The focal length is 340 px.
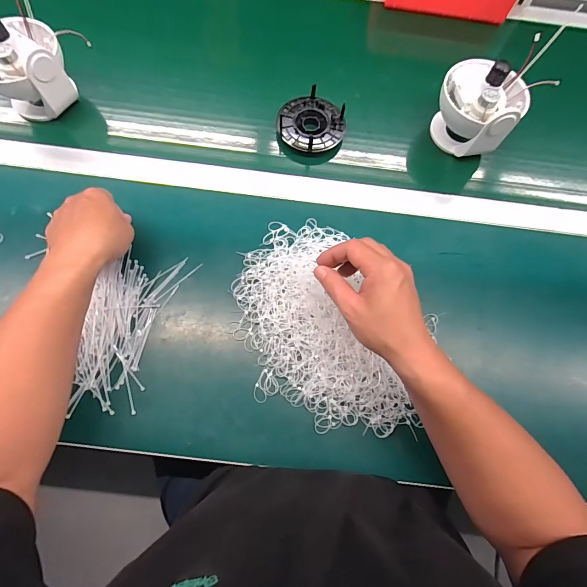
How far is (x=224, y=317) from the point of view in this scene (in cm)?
43.2

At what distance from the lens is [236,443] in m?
0.40

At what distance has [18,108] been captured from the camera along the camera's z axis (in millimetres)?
512

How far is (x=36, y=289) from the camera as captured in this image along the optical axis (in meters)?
0.32

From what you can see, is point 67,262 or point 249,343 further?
point 249,343

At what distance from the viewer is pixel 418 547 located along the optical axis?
9.97 inches

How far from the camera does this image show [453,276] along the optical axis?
0.45 metres

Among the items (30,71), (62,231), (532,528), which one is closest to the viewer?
(532,528)

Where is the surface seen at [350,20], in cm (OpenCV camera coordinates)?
(11.2, -54.1, 68.3)

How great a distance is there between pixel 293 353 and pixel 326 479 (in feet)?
0.45

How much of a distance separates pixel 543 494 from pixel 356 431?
0.18 m

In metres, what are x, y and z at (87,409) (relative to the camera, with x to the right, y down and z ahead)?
(-0.233, 0.131, 0.390)

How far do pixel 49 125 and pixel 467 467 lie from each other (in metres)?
0.69

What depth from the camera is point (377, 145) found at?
531 millimetres

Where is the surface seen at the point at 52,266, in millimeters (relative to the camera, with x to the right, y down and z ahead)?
(-234, -26, 333)

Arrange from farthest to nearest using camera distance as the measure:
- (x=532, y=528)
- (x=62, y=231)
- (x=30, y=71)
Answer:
(x=30, y=71)
(x=62, y=231)
(x=532, y=528)

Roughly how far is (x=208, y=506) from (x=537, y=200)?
1.900 feet

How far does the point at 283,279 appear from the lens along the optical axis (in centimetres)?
42.6

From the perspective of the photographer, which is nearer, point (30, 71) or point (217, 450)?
point (217, 450)

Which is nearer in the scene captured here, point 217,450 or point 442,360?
point 442,360

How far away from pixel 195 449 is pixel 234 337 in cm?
13.4

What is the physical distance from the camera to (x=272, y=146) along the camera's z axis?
52.7 cm

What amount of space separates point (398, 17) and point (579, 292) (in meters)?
0.58
